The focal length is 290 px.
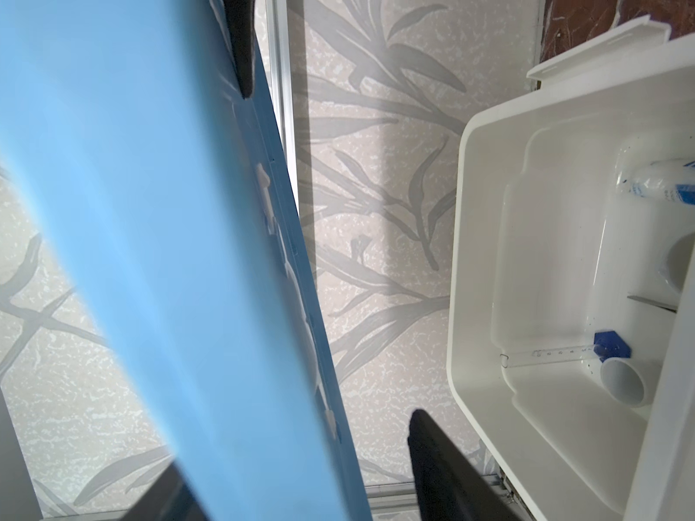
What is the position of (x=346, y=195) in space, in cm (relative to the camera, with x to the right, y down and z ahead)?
(-0.3, -10.4, 50.4)

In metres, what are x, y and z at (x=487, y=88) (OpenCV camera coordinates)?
(0.223, -0.259, 0.495)

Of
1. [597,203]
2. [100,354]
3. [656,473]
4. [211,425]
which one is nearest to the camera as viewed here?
[211,425]

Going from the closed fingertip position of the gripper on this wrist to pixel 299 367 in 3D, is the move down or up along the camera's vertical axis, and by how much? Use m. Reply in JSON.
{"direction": "up", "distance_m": 0.035}

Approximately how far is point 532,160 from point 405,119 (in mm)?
212

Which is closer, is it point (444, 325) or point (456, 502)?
point (456, 502)

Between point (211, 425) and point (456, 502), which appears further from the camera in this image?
point (456, 502)

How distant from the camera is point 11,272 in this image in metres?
0.44

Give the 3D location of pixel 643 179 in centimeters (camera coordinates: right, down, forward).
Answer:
(27.7, -7.1, 30.4)

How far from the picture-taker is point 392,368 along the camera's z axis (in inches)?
23.07

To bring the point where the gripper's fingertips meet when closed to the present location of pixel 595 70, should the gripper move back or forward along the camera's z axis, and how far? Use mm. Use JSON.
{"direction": "forward", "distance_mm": 100}

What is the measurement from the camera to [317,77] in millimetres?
458

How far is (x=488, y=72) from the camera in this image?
490 mm

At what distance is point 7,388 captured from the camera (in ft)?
1.56

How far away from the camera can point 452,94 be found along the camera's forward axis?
492mm

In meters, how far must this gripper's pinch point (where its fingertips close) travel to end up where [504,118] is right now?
0.29

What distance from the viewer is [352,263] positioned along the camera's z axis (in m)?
0.53

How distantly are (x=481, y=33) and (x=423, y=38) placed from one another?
0.09m

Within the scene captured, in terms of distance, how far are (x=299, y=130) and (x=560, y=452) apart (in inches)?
19.67

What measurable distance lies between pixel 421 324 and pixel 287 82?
0.45 meters

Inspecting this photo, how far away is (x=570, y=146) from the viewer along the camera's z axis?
1.130ft

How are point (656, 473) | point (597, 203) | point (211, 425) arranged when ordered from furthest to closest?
point (597, 203)
point (656, 473)
point (211, 425)

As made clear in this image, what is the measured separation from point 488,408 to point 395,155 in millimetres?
367

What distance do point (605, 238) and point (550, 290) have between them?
0.08 meters

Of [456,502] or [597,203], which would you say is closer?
[456,502]

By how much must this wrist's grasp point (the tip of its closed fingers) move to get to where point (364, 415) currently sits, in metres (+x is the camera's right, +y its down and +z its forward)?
(0.042, 0.243, 0.505)

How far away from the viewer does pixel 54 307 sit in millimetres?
464
